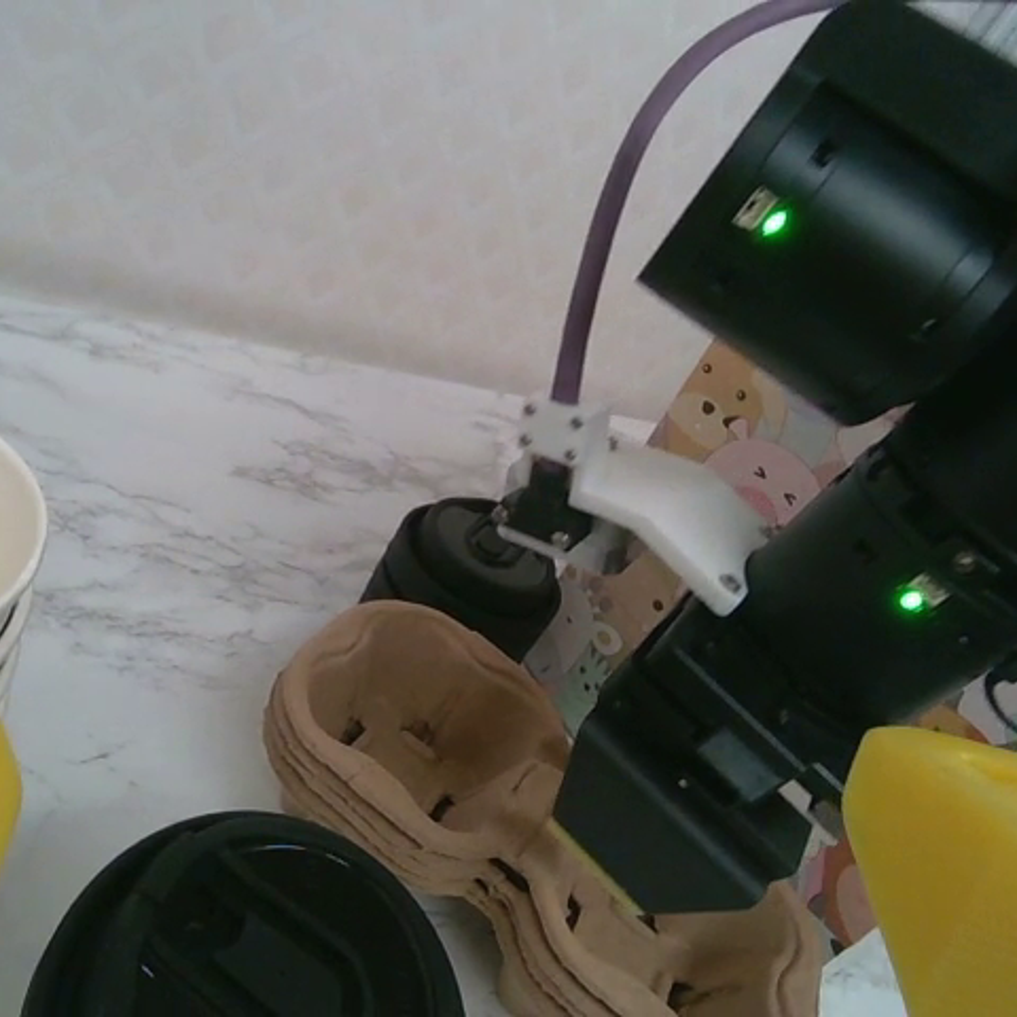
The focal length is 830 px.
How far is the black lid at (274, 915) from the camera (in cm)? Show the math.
Physical size ≈ 7.4 cm
Edge pixels: (66, 915), (424, 915)
Apparent size = 424 - 66 = 358 px
Distance from the camera = focal length * physical size / apparent size = 830 * 7.4 / 358 = 17.2 cm
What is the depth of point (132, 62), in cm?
50.3
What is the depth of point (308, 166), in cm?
58.8
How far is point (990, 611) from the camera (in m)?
0.176
